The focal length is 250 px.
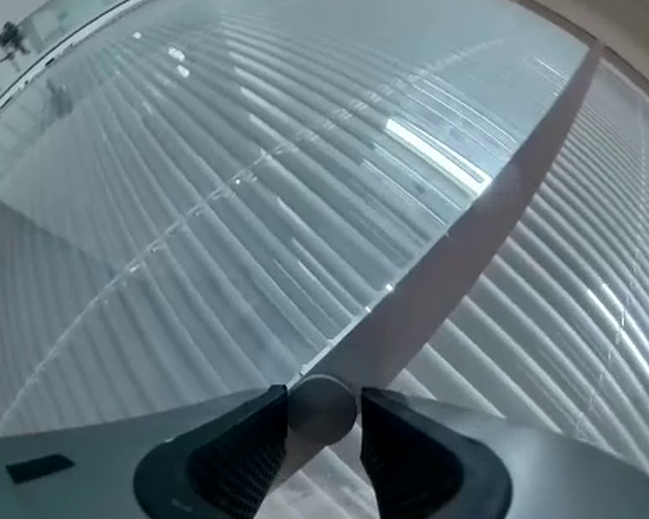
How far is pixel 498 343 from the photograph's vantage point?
4.98 inches

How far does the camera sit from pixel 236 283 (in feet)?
0.490

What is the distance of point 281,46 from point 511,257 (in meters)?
0.350

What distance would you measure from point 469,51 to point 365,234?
338 millimetres

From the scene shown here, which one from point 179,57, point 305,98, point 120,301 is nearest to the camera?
point 120,301

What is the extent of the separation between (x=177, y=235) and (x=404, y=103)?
0.227 meters

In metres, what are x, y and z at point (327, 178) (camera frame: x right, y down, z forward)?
(0.002, -0.058, 0.178)

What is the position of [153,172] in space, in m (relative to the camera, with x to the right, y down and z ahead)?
(-0.150, -0.078, 0.192)

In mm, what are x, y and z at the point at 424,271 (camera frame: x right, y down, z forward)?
(58, 7, 142)

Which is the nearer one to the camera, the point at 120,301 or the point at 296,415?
the point at 296,415

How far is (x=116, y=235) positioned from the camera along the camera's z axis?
0.168 meters

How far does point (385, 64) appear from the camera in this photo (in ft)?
0.791

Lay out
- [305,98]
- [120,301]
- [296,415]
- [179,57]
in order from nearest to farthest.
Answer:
[296,415] → [120,301] → [305,98] → [179,57]

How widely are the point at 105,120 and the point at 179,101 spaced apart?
11.9 cm

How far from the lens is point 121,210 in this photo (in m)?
0.177

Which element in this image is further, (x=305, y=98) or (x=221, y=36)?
(x=221, y=36)

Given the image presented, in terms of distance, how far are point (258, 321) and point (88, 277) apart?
15.0 cm

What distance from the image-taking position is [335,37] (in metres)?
0.274

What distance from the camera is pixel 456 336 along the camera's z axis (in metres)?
0.128

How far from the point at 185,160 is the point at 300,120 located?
106mm

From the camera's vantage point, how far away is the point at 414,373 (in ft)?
0.403

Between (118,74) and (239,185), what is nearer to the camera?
(239,185)

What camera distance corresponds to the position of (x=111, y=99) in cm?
25.7
